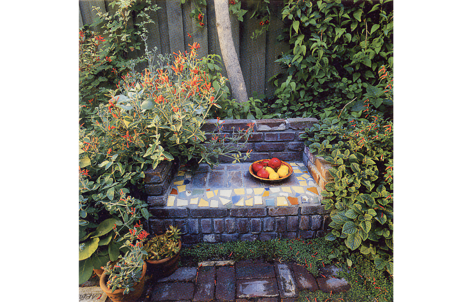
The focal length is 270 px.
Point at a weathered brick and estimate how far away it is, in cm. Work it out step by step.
Pixel: (208, 212)
Endpoints: (185, 212), (227, 212)
Span in pixels = 227 - 185 = 42 px
True span ≈ 20.9 cm
Distance = focal length × true span / span in pixels = 270 × 20.9 / 42 = 134.4 cm
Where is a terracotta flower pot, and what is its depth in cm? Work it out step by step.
Pixel: (164, 265)
Endpoints: (152, 274), (181, 248)
Span in pixels = √((181 - 152)² + (274 - 248)²) = 39 px
True span ≈ 17.8 cm
Distance = focal length × true span / span in pixels = 270 × 17.8 / 39 = 123.2 cm
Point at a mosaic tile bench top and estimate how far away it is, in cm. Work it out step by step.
Pixel: (240, 188)
Endpoints: (170, 189), (319, 188)
Span in pixels = √((319 - 170)² + (189 - 188)²) = 149 px
True span ≈ 79.7 cm
Distance = focal length × true span / span in pixels = 270 × 79.7 / 149 = 144.4 cm
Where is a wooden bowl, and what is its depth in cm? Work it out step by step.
Pixel: (271, 180)
Endpoints: (249, 171), (292, 172)
Span in pixels = √((292 - 249)² + (172 - 171)²) = 43 px
True span ≈ 24.6 cm
Distance = focal length × true span / span in pixels = 270 × 24.6 / 43 = 154.5 cm
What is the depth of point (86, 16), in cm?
193.3
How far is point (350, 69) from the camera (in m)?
1.825
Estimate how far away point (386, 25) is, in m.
1.702
